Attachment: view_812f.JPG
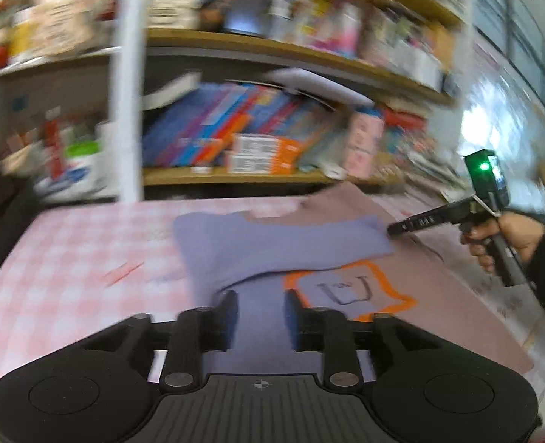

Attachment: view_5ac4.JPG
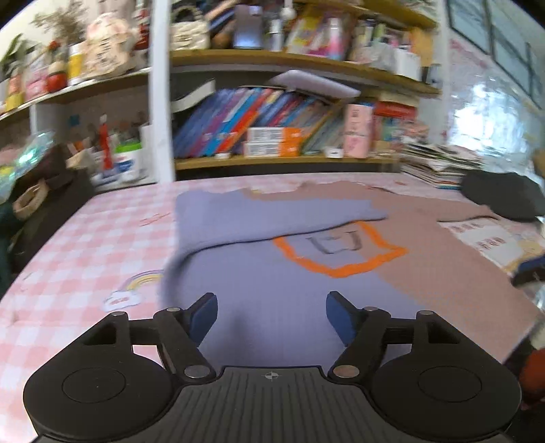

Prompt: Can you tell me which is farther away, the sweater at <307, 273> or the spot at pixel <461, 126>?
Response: spot at pixel <461, 126>

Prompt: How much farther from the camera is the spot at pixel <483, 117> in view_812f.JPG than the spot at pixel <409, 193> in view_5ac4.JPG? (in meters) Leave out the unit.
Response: 0.748

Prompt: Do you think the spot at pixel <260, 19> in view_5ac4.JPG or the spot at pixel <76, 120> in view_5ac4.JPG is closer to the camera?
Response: spot at pixel <260, 19> in view_5ac4.JPG

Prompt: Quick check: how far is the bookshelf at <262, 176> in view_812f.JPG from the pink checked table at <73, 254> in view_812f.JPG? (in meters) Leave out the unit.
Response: 0.411

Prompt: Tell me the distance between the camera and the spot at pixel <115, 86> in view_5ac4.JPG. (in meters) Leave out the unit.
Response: 0.583

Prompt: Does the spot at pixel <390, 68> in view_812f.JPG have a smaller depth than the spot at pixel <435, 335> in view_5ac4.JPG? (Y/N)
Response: N.

